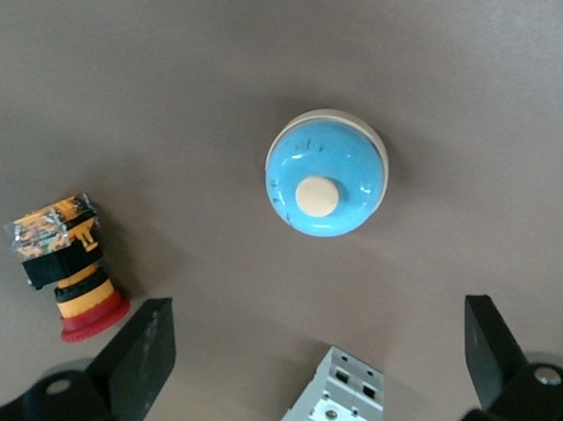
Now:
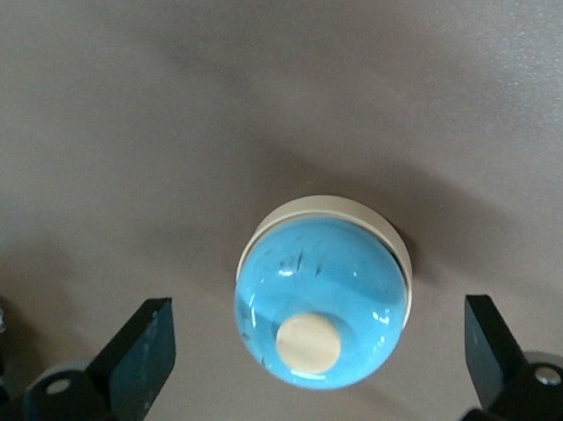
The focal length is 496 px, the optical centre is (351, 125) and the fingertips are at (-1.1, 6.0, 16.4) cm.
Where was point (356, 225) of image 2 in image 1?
[348, 125]
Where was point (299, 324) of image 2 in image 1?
[310, 182]
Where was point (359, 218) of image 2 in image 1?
[350, 121]
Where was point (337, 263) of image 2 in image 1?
[335, 147]
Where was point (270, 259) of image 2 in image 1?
[288, 146]
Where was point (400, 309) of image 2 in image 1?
[378, 185]
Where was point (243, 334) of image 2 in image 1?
[273, 200]
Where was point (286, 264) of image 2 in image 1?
[299, 147]
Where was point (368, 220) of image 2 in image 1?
[356, 122]
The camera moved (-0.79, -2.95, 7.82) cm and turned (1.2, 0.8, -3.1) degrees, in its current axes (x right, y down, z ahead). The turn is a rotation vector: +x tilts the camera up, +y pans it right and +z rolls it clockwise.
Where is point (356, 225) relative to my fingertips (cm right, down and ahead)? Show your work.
Match in image 1: (348, 125)
Lens distortion: small
Without the rotation = (348, 125) rotated by (-1.2, -0.8, 3.1) degrees = (341, 135)
Shift in y = 135 - 225 = -90 px
Pixels from centre = 135 - 125 = 10 px
Depth = (focal length · move down - pixels from centre · move ahead) / shift = (496 · (-2.95) - 10 · 7.82) / (-90) = (-1463.2 - 78.2) / (-90) = -1541.4 / (-90) = 17.1 cm
Right of the camera = (x - centre x) · depth / focal length = (356 - 351) · 17.1 / 496 = 0.2 cm
Down from the camera = (y - centre y) · depth / focal length = (225 - 125) · 17.1 / 496 = 3.4 cm
Offset = (right, down, depth) - fingertips = (0.2, 3.4, 17.1) - (-1.1, 6.0, 16.4) = (1.3, -2.6, 0.7) cm
Between the fingers? no
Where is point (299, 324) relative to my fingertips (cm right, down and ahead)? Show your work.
Match in image 1: (310, 182)
Lens distortion: small
Without the rotation = (310, 182) rotated by (-1.2, -0.8, 3.1) degrees = (300, 190)
Shift in y = 190 - 324 = -134 px
Pixels from centre = 190 - 125 = 65 px
Depth = (focal length · move down - pixels from centre · move ahead) / shift = (496 · (-2.95) - 65 · 7.82) / (-134) = (-1463.2 - 508.3) / (-134) = -1971.5 / (-134) = 14.7 cm
Right of the camera = (x - centre x) · depth / focal length = (299 - 351) · 14.7 / 496 = -1.5 cm
Down from the camera = (y - centre y) · depth / focal length = (324 - 125) · 14.7 / 496 = 5.9 cm
Offset = (right, down, depth) - fingertips = (-1.5, 5.9, 14.7) - (-1.1, 6.0, 16.4) = (-0.4, -0.1, -1.7) cm
Between the fingers? yes
